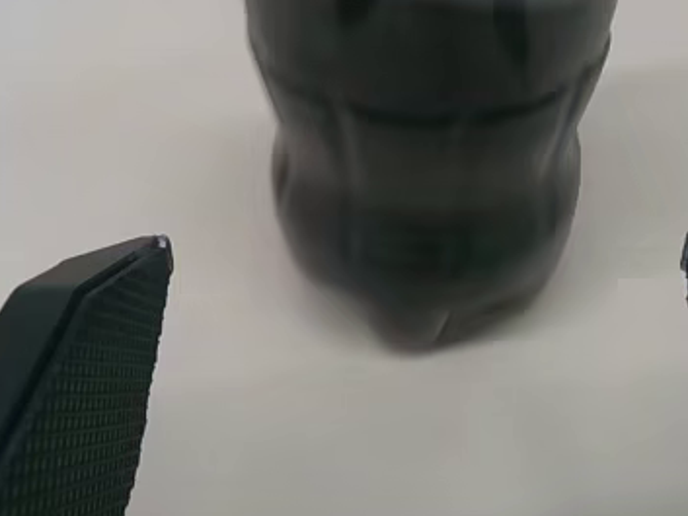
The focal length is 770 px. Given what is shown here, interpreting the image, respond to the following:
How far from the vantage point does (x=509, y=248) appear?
14.2 centimetres

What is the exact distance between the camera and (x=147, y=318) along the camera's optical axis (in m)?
0.098

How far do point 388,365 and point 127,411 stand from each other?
79 millimetres

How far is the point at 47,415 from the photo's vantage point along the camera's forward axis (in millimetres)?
67

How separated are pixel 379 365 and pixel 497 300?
0.028 meters

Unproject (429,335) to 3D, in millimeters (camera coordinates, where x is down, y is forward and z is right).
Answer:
(16, 158, 17)

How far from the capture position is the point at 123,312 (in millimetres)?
89

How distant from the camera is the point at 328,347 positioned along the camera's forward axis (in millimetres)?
164

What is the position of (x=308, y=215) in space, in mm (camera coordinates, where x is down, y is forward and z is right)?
(-8, 141, -6)

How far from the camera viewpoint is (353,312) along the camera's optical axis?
6.67 inches

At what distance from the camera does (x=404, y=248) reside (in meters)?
0.138

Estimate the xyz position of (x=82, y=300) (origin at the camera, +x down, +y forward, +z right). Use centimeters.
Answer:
(0.4, 7.8, -2.6)

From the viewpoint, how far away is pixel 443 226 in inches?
5.30

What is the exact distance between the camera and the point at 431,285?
14.1 cm
